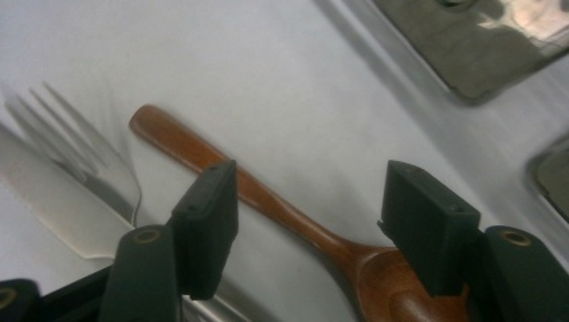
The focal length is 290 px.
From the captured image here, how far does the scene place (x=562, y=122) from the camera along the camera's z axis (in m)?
0.134

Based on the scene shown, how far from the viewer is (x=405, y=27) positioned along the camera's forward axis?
0.136 m

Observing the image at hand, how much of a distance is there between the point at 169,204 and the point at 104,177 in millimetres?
32

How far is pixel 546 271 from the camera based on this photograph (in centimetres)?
5.3

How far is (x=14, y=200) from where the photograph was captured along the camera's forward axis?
0.431 feet

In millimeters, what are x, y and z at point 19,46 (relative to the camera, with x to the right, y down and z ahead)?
(-133, -58, 146)

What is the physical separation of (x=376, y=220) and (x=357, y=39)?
0.088m

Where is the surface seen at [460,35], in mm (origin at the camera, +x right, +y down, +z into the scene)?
(69, -49, 113)

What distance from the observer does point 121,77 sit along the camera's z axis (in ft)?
0.467

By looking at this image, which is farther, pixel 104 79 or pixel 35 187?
pixel 104 79

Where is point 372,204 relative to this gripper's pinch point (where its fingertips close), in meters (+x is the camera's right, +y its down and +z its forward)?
(0.030, 0.013, 0.016)

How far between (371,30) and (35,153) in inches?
6.47

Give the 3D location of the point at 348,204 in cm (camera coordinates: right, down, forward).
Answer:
(2.8, 1.9, 12.9)

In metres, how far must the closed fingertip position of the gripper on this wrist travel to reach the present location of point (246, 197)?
0.033

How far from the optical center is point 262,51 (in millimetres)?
144

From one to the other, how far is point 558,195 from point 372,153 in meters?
0.076

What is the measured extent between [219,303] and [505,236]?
10.0cm

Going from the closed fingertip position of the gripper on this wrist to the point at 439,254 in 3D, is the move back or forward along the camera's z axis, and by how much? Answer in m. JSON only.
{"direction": "back", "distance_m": 0.045}

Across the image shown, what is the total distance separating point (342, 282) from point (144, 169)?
0.332ft

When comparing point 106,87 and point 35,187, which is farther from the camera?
point 106,87

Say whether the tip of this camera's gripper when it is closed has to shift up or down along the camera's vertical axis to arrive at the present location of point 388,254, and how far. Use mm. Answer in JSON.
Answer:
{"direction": "down", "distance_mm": 32}

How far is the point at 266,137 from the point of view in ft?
0.444

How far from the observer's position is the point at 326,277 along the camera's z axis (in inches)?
4.86

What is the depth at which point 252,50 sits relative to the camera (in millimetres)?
144
